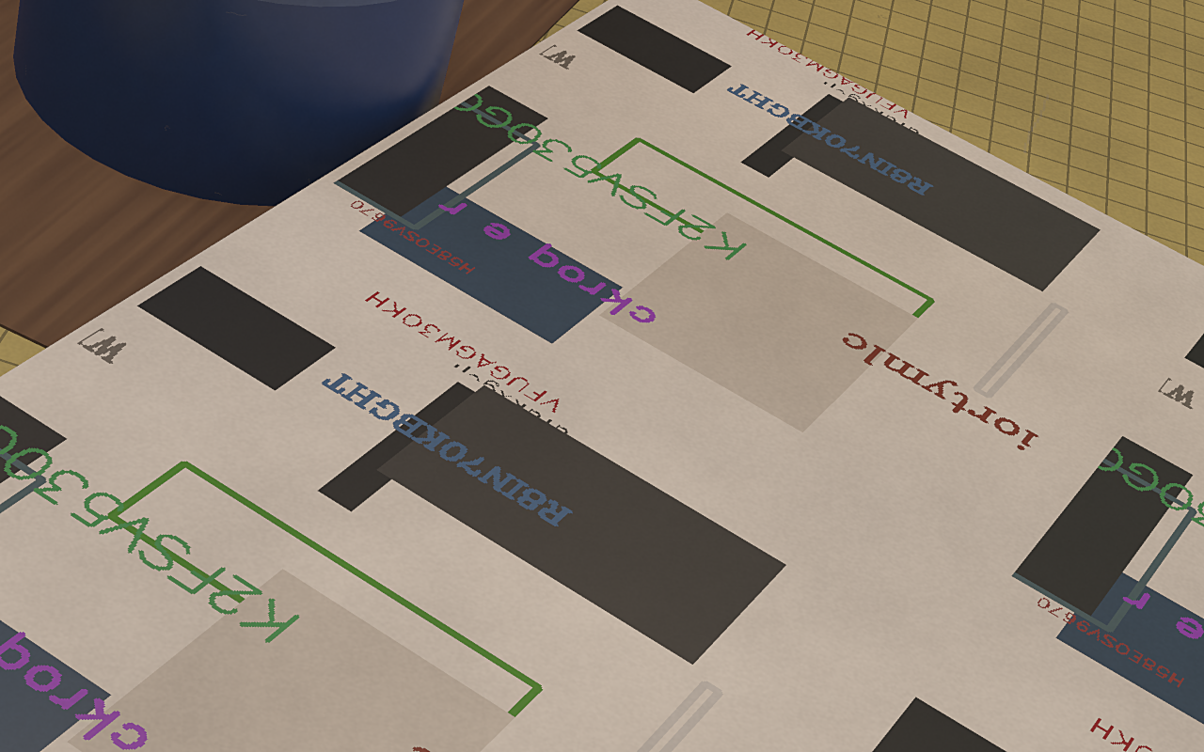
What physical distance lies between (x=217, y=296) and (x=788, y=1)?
194 millimetres

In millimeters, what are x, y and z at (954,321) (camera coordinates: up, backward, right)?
(9, -420, 59)

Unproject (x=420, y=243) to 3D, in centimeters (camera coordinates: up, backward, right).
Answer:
(2.1, -40.0, -2.9)

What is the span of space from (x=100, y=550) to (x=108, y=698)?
0.087 feet

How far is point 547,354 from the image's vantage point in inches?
15.17

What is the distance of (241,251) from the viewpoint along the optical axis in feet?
1.27

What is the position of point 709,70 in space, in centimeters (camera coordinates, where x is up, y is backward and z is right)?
(5.7, -46.5, 2.0)

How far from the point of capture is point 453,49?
0.48m

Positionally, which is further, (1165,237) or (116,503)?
(1165,237)

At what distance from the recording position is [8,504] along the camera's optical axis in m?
0.33

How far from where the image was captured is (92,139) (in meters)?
0.42

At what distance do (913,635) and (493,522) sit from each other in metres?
0.06

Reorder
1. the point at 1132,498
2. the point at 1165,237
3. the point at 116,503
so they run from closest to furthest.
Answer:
the point at 116,503, the point at 1132,498, the point at 1165,237

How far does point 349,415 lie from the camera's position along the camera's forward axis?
36.3 centimetres

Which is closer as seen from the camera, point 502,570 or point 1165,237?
point 502,570

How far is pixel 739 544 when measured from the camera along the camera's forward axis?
1.185ft

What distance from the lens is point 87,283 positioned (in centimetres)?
39.7

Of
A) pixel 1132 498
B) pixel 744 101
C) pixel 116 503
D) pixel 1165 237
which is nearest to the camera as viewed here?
pixel 116 503

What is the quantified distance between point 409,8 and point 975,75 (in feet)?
0.51

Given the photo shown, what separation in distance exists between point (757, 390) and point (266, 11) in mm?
99

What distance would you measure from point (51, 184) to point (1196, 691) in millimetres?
201

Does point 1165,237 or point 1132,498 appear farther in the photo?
point 1165,237

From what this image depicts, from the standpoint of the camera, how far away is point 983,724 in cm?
34.4
